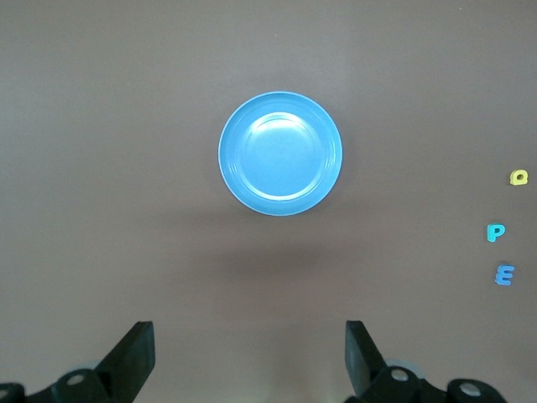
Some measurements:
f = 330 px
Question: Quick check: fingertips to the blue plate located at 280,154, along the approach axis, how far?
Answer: 38.0 centimetres.

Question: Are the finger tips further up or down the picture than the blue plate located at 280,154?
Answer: Down.

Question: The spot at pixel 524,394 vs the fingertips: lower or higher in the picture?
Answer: Lower.

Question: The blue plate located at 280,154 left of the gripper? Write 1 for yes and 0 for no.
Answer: 0

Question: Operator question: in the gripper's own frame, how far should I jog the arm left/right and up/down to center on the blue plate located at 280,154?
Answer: Right by 2.5 centimetres, then up by 11.2 centimetres.

